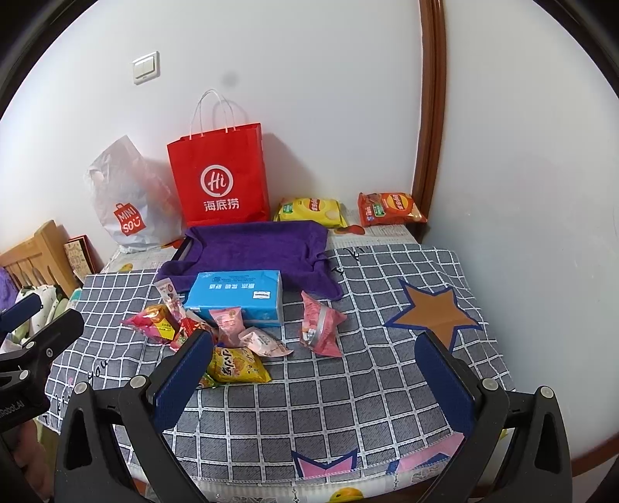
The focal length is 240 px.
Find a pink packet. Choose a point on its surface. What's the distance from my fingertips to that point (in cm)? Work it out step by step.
Where the fingertips would meet: at (316, 329), depth ≈ 12.9 cm
Pink packet: at (321, 325), depth ≈ 32.6 cm
Ahead = object depth − fingertip depth = 32.6 − 12.9 = 19.7 cm
Right of the fingertips ≈ 0.9 cm
Down from the fingertips ≈ 5.0 cm
Distance = √(ahead² + right² + down²) = √(19.7² + 0.9² + 5.0²) = 20.3 cm
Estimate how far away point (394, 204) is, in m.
0.647
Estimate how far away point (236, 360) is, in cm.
28.0
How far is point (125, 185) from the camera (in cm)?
41.9
